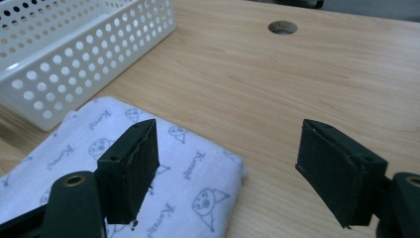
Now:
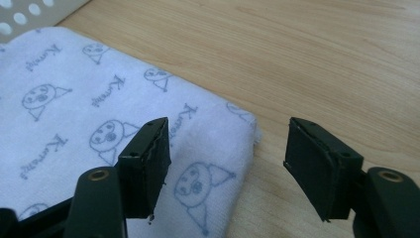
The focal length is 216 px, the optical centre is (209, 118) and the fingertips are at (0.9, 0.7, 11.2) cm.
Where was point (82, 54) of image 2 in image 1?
[125, 116]
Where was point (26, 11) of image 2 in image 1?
[83, 85]
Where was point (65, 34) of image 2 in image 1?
[113, 102]
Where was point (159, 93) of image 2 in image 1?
[180, 144]
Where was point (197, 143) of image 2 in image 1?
[206, 177]
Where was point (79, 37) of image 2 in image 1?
[122, 103]
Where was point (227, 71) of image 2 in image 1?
[224, 125]
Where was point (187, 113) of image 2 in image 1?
[199, 157]
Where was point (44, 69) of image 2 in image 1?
[101, 128]
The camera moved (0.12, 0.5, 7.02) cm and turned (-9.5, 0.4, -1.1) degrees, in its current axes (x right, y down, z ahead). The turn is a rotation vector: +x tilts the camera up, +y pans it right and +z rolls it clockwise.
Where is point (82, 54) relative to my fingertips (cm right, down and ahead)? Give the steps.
Match in image 1: (125, 116)
Lens distortion: small
With the camera's turn undone = (125, 116) rotated by (9.5, -0.4, 1.1) degrees = (122, 78)
Disparity in x = 122 − 82 = 40 px
Pixels from centre = 122 − 209 = -87 px
Depth = (focal length × move right − pixels from centre × move ahead) ÷ disparity = (216 × 0.12 − (-87) × 7.02) ÷ 40 = (25.92 − (-610.74)) ÷ 40 = 636.66 ÷ 40 = 15.9 cm
Right of the camera = (x − centre x) × depth ÷ focal length = (82 − 209) × 15.9 ÷ 216 = -9.3 cm
Down from the camera = (y − centre y) × depth ÷ focal length = (54 − 118) × 15.9 ÷ 216 = -4.7 cm
Offset = (right, down, depth) − fingertips = (-9.3, -4.7, 15.9) − (0.9, 0.7, 11.2) = (-10.2, -5.4, 4.7) cm
Between the fingers? no
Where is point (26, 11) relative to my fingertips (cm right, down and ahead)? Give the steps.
Match in image 1: (83, 85)
Lens distortion: small
With the camera's turn undone = (83, 85) rotated by (9.5, -0.4, 1.1) degrees = (77, 44)
Disparity in x = 77 − 26 = 51 px
Pixels from centre = 77 − 209 = -132 px
Depth = (focal length × move right − pixels from centre × move ahead) ÷ disparity = (216 × 0.12 − (-132) × 7.02) ÷ 51 = (25.92 − (-926.64)) ÷ 51 = 952.56 ÷ 51 = 18.7 cm
Right of the camera ≈ -16.0 cm
Down from the camera ≈ -9.4 cm
Offset = (right, down, depth) − fingertips = (-16.0, -9.4, 18.7) − (0.9, 0.7, 11.2) = (-16.9, -10.1, 7.5) cm
Between the fingers? no
